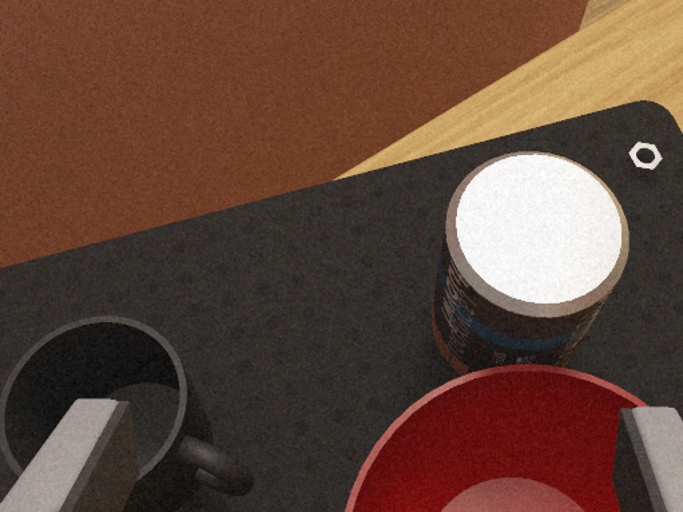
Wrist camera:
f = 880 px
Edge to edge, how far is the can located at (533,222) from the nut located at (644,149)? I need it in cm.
8.0
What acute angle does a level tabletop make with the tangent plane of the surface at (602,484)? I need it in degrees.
53
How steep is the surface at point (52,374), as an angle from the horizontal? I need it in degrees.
88
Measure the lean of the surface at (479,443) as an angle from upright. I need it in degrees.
36
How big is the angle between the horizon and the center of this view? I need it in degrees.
65
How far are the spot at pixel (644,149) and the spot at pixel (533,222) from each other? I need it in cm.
16.7
